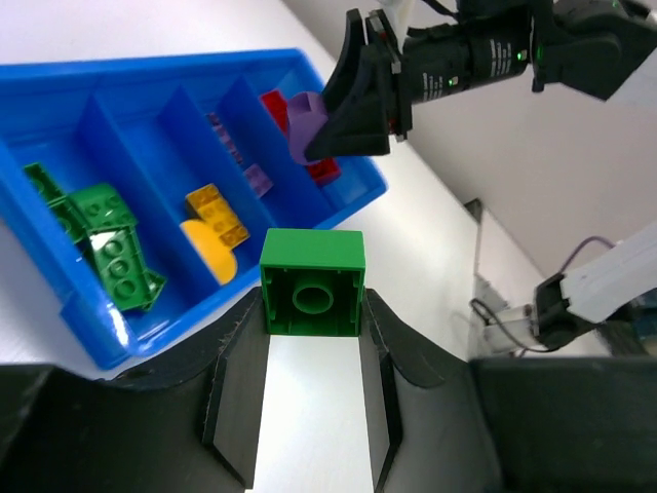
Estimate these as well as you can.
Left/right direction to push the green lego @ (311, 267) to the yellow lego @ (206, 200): left.
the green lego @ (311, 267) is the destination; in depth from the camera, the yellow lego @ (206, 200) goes closer
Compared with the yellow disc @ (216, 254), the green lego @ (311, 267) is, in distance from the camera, closer.
